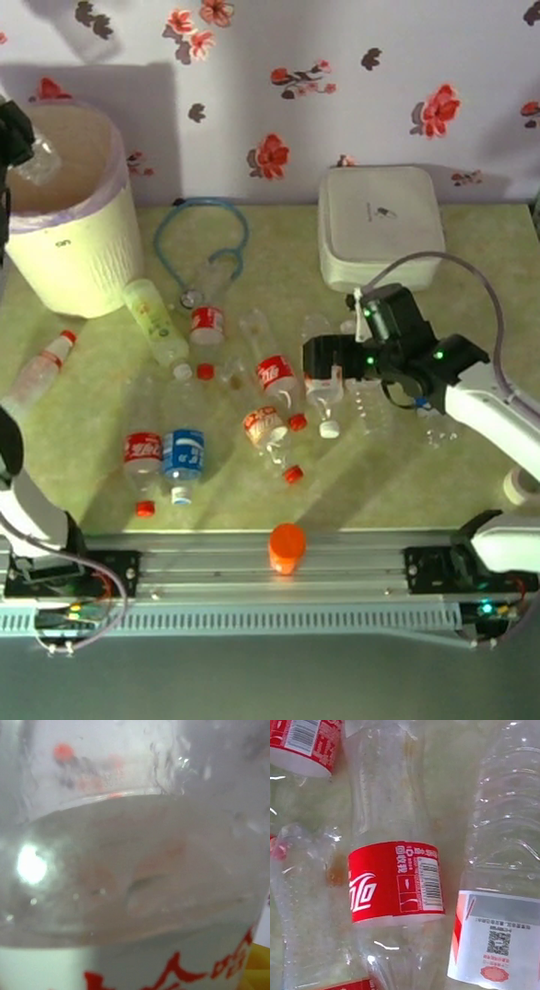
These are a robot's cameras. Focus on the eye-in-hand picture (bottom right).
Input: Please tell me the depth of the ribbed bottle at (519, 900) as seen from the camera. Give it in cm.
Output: About 18.2 cm.
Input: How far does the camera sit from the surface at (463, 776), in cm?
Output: Around 27.7 cm.
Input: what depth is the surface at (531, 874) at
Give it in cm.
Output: The depth is 18.4 cm.
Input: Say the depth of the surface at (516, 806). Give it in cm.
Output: Roughly 19.3 cm from the viewpoint.
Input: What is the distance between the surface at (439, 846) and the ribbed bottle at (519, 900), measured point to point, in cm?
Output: About 10.2 cm apart.
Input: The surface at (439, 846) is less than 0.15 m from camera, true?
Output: no
